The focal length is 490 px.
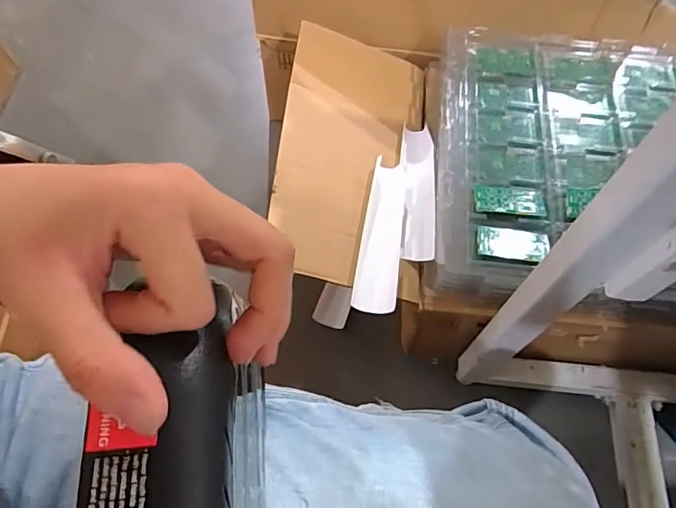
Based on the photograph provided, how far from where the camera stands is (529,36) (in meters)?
0.81

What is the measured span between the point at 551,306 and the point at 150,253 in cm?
44.7

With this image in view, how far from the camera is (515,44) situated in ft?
2.68

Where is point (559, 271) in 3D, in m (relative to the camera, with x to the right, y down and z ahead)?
(0.206, 0.017, 0.459)

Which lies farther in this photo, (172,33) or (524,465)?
(172,33)

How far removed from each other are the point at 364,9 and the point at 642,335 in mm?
690

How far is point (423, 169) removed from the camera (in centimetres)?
78.9

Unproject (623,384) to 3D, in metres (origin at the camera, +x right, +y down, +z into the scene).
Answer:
(0.460, 0.210, 0.795)

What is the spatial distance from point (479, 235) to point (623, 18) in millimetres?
468

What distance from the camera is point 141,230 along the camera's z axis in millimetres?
164

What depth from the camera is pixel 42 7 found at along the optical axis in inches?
54.69

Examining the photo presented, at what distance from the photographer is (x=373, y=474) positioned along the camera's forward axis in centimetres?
28.6

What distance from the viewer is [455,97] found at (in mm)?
770

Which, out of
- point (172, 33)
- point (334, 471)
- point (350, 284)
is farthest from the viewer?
point (172, 33)

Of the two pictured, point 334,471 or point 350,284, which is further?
point 350,284

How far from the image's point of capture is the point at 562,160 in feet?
2.38

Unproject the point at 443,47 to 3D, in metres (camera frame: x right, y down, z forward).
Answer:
(0.191, -0.371, 0.887)

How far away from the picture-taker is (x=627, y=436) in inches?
30.38

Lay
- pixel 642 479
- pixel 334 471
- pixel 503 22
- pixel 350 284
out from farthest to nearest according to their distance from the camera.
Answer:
pixel 503 22 > pixel 642 479 > pixel 350 284 > pixel 334 471

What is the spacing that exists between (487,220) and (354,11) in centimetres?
47.0

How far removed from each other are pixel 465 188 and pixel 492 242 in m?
0.10

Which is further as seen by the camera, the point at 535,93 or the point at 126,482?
the point at 535,93

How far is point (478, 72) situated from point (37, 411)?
74.6cm
